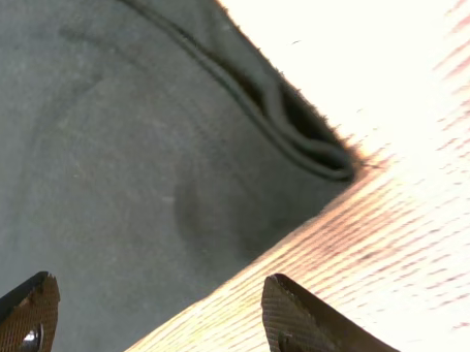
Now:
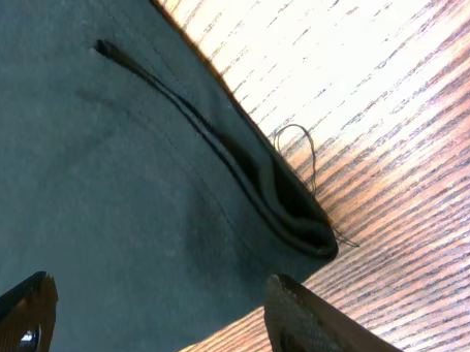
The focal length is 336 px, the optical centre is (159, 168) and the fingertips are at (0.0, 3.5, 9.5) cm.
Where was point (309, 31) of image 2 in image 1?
out of view
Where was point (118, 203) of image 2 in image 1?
[111, 154]
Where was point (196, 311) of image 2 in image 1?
[201, 261]
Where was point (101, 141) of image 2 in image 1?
[90, 87]
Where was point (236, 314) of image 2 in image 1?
[243, 260]
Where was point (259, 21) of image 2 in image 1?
out of view
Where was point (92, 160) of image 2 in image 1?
[81, 109]
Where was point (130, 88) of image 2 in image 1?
[117, 19]
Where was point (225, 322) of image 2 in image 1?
[233, 270]
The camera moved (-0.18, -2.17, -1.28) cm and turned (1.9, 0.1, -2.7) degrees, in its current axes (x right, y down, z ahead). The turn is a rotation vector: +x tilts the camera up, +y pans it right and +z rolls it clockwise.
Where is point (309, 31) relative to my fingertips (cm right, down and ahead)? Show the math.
Same point in image 1: out of view, so can't triangulate
Depth ~ 11.2 cm
Right of the camera = (x - centre x) * depth / focal length = (309 - 159) * 11.2 / 336 = 5.0 cm
Down from the camera = (y - centre y) * depth / focal length = (31 - 168) * 11.2 / 336 = -4.6 cm
Offset = (right, down, depth) - fingertips = (5.0, -4.6, 11.2) - (0.0, 3.5, 9.5) = (5.0, -8.1, 1.7) cm
Between the fingers? no
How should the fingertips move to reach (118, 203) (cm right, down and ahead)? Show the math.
Same point in image 1: (111, 154)
Lens distortion: small
Without the rotation = (111, 154) rotated by (-1.9, -0.1, 2.7) degrees = (111, 163)
Shift in y = 163 - 203 = -40 px
Pixels from centre = 163 - 168 = -5 px
Depth = (focal length * move down - pixels from centre * move ahead) / shift = (336 * (-2.17) - (-5) * (-1.28)) / (-40) = (-729.12 - 6.4) / (-40) = -735.52 / (-40) = 18.4 cm
Right of the camera = (x - centre x) * depth / focal length = (118 - 159) * 18.4 / 336 = -2.2 cm
Down from the camera = (y - centre y) * depth / focal length = (203 - 168) * 18.4 / 336 = 1.9 cm
Offset = (right, down, depth) - fingertips = (-2.2, 1.9, 18.4) - (0.0, 3.5, 9.5) = (-2.2, -1.6, 8.9) cm
Between the fingers? no
